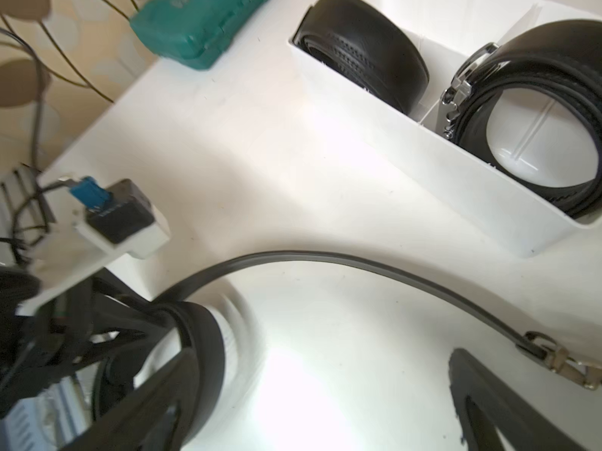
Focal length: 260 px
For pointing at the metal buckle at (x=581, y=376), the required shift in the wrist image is down.
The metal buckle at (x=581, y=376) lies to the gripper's right.
